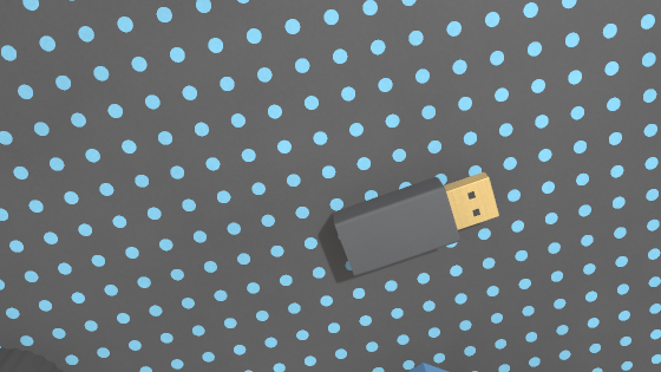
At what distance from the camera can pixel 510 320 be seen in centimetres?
18.1

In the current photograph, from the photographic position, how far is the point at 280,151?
158 mm

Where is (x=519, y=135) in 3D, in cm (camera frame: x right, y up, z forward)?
(5.0, 1.4, 16.0)

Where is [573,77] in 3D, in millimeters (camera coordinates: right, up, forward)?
(63, 28, 155)

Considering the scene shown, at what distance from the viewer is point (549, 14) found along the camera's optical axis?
149mm

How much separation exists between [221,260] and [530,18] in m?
0.103

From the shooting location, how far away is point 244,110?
154mm

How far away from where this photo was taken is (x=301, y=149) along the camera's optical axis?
158mm

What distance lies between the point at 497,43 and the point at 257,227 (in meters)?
0.079

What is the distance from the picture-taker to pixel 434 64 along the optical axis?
15.2 centimetres

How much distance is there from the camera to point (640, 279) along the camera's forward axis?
0.586 ft

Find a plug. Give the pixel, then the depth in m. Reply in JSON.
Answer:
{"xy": [412, 221], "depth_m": 0.158}

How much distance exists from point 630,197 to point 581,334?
0.151ft

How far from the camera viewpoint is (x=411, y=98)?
15.5 cm

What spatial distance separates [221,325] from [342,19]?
9.3 centimetres
